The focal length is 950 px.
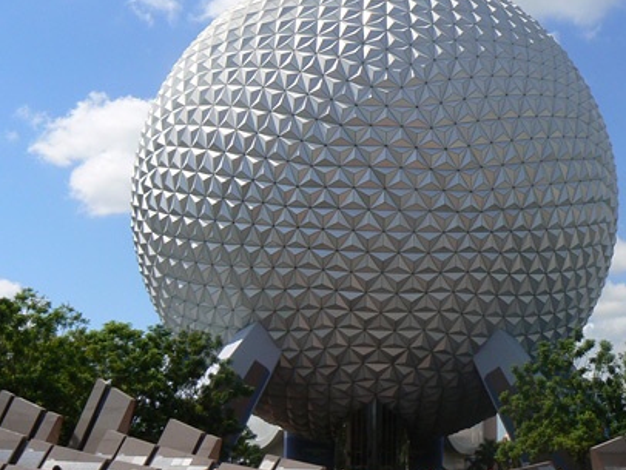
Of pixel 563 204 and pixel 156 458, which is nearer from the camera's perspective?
pixel 156 458

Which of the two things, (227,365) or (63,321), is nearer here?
(227,365)

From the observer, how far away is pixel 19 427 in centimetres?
2461

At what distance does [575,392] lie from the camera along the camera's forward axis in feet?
91.8

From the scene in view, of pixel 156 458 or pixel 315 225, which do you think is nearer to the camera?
pixel 156 458

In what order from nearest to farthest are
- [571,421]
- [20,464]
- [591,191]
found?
[20,464] → [571,421] → [591,191]

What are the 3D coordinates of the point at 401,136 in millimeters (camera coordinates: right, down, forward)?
(2792, -3110, 29691)

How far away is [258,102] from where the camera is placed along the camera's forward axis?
30.4m

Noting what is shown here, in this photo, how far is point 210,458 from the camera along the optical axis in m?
22.4

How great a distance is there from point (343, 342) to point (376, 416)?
12.7 feet

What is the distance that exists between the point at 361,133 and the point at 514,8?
31.2ft

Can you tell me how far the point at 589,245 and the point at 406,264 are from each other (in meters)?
7.26

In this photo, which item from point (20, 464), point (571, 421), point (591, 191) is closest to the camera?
point (20, 464)

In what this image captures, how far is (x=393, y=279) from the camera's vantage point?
30.2m

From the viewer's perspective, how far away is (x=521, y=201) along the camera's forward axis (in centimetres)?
3049

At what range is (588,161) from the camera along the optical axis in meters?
32.4

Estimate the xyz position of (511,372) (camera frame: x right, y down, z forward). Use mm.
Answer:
(6329, 4385, 30122)

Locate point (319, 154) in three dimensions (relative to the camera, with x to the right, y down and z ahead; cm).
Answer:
(22, -252, 2974)

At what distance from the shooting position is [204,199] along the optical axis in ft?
101

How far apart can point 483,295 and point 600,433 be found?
20.2 feet

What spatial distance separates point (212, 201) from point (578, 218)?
12367 millimetres

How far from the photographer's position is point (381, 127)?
29810 millimetres

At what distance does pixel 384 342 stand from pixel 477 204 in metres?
5.51
